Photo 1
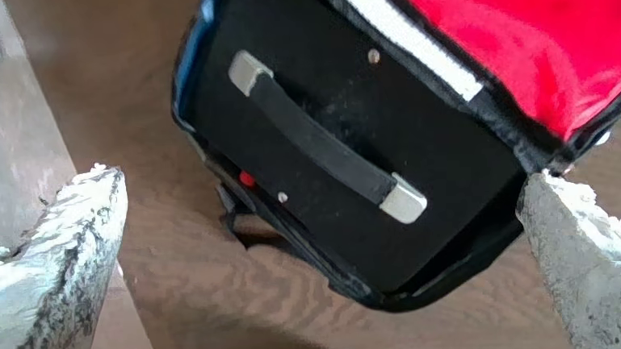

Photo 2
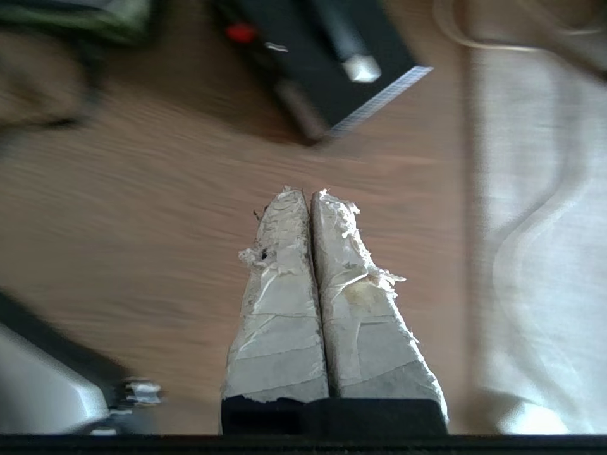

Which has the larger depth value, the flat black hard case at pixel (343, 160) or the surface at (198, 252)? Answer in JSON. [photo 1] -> {"value": "surface at (198, 252)"}
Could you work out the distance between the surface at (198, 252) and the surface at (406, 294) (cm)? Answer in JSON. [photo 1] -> {"value_cm": 41.1}
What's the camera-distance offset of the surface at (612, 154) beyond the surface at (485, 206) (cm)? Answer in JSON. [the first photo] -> {"value_cm": 8.6}
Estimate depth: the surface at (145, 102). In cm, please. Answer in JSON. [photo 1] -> {"value_cm": 72.3}
